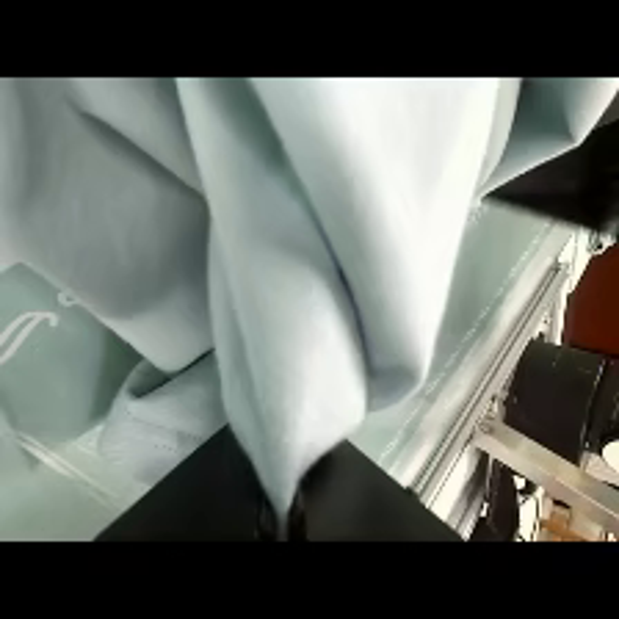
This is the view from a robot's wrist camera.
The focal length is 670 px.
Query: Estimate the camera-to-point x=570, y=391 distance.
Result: Roughly 0.606 m.
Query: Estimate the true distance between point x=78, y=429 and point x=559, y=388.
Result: Roughly 0.513 m.
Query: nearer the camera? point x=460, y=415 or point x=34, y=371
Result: Point x=34, y=371.
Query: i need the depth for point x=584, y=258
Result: Roughly 0.893 m.
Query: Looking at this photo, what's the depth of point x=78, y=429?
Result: Roughly 0.210 m.
